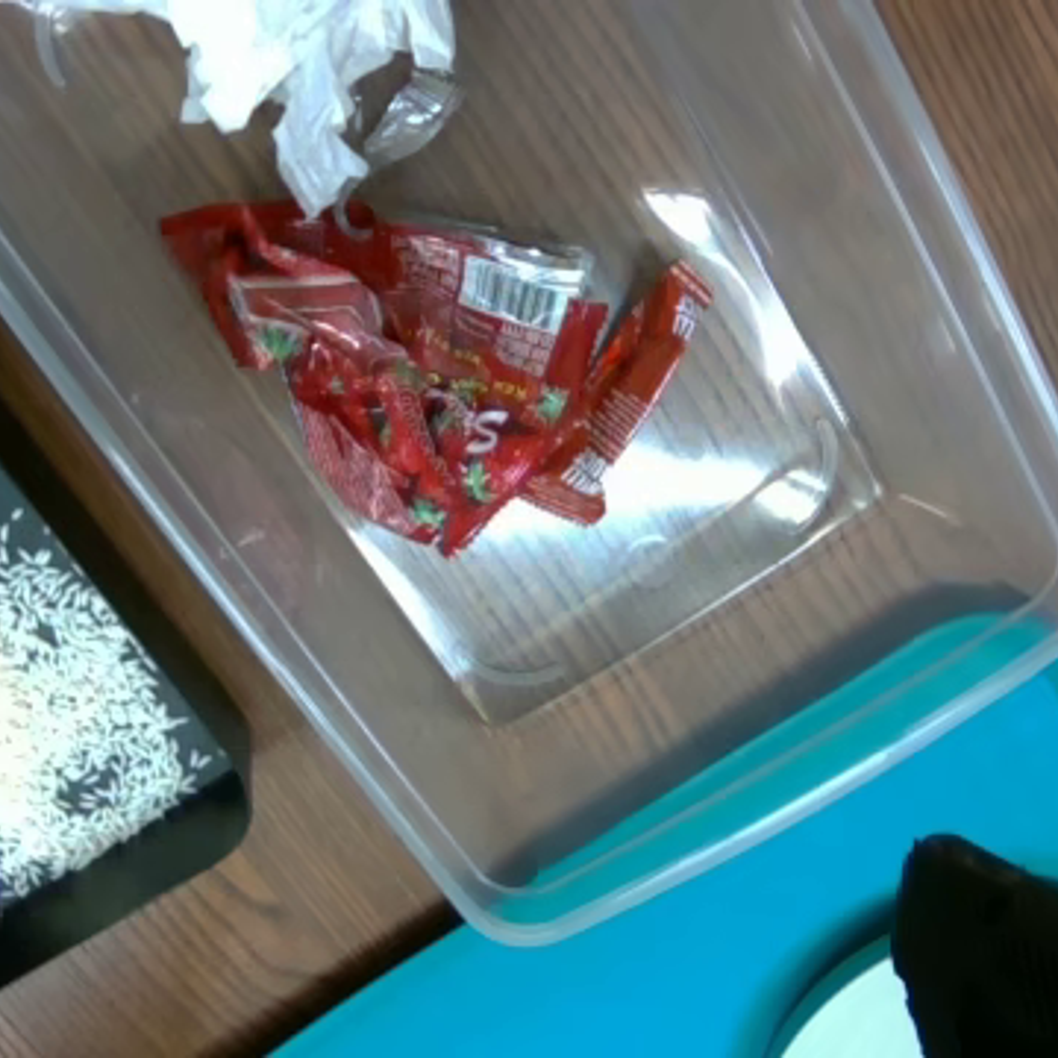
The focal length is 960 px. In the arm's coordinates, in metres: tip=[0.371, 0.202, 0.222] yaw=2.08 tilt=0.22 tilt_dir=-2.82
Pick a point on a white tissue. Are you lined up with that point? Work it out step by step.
White tissue: pixel (277, 48)
Going straight down, the gripper lands at: (415, 484)
Error right in the picture ≈ -0.034 m
Error up in the picture ≈ 0.115 m
Picture right, in the arm's axes = (cos(yaw), sin(yaw)) = (cos(2.08), sin(2.08)) = (-0.487, 0.873)
Picture up, in the arm's axes = (-sin(yaw), cos(yaw)) = (-0.873, -0.487)
Move = error right * picture right + error up * picture up = -0.034 * (-0.487, 0.873) + 0.115 * (-0.873, -0.487) = (-0.084, -0.086) m
Target = tip + move = (0.371, 0.202) + (-0.084, -0.086) = (0.287, 0.116) m
Length of the move = sqrt((-0.084)^2 + (-0.086)^2) = 0.120 m
Lined up (within 0.02 m)? 0.120 >= 0.02, so no
